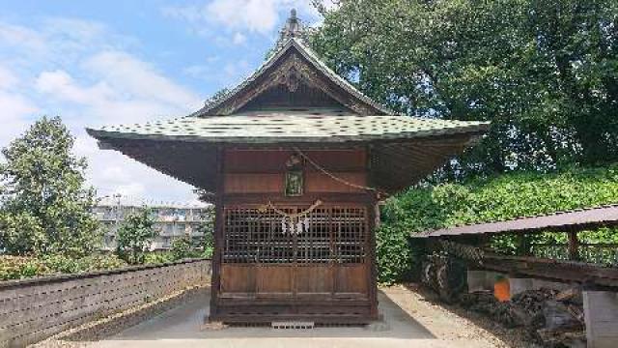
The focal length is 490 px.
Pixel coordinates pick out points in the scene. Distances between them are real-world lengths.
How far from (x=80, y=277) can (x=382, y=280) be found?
14.4m

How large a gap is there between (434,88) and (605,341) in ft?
80.5

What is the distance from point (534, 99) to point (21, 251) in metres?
31.9

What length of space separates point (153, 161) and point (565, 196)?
17518 mm

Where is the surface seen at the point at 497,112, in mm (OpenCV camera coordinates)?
(11041, -3586, 28812)

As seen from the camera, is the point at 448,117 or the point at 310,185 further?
the point at 448,117

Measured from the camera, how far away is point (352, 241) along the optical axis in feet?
38.5

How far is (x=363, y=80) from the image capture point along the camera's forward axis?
32156 mm

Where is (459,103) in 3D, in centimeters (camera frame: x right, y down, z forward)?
(889, -415, 2917)

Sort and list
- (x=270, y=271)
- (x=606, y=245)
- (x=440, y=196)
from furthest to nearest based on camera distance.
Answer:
1. (x=440, y=196)
2. (x=606, y=245)
3. (x=270, y=271)

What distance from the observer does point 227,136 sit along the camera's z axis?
1077cm

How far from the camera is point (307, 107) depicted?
13758 millimetres

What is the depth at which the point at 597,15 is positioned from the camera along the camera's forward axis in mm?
26891

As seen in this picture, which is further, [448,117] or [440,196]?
[448,117]

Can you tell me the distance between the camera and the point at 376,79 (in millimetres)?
31500

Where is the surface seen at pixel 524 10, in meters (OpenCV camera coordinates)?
(12.47, -9.46, 28.47)

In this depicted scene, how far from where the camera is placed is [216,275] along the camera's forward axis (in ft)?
37.7

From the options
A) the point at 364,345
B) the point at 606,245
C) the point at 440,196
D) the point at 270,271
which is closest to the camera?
the point at 364,345

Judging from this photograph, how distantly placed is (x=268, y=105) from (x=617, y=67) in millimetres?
21351

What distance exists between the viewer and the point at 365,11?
31406mm

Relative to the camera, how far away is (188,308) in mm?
14891

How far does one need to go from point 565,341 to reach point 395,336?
10.6 feet

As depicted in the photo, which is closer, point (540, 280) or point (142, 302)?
point (540, 280)
